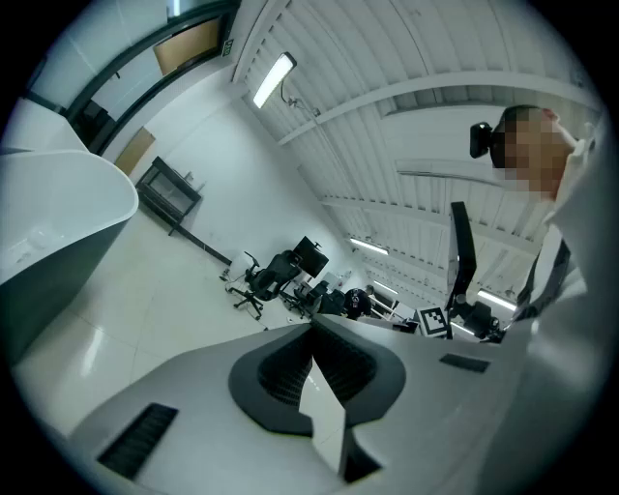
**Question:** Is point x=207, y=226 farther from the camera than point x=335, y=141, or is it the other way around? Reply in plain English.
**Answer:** I think point x=207, y=226.

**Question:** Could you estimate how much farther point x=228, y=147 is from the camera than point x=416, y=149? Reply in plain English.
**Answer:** by 1.15 m

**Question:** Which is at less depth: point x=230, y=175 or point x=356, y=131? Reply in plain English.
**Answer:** It looks like point x=356, y=131 is nearer.

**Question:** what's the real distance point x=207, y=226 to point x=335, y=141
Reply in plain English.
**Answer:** The distance is about 2.78 m.

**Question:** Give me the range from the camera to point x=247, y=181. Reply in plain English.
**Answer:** It's about 2.67 m away.

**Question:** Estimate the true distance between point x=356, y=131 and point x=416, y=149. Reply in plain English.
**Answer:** Estimated: 0.94 m.

